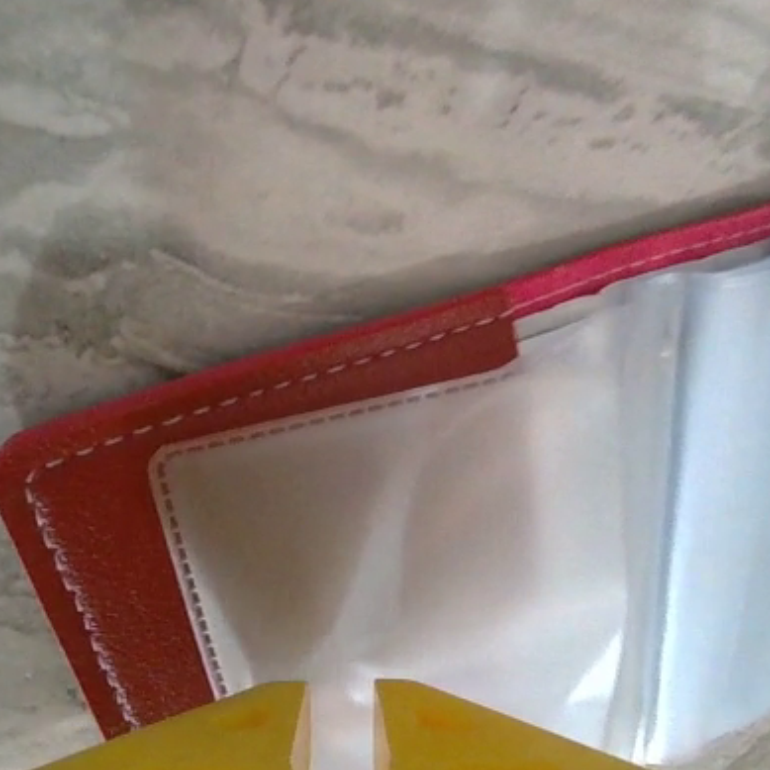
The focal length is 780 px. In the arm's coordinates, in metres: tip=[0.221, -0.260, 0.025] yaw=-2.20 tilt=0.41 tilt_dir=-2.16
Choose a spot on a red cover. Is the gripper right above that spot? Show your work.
Red cover: pixel (68, 478)
Going straight down, the gripper lands at: (313, 673)
Gap right in the image ≈ -0.026 m
Gap up in the image ≈ 0.033 m
Image right, in the arm's axes = (cos(yaw), sin(yaw)) = (cos(-2.20), sin(-2.20)) = (-0.589, -0.808)
Image up, in the arm's axes = (-sin(yaw), cos(yaw)) = (0.808, -0.589)
Move = gap right × image right + gap up × image up = -0.026 × (-0.589, -0.808) + 0.033 × (0.808, -0.589) = (0.042, 0.002) m
Goal = tip + move = (0.221, -0.260) + (0.042, 0.002) = (0.263, -0.258) m
Distance to move = √(0.042² + 0.002²) = 0.042 m
Lined up (within 0.02 m)? 0.042 ≥ 0.02, so no
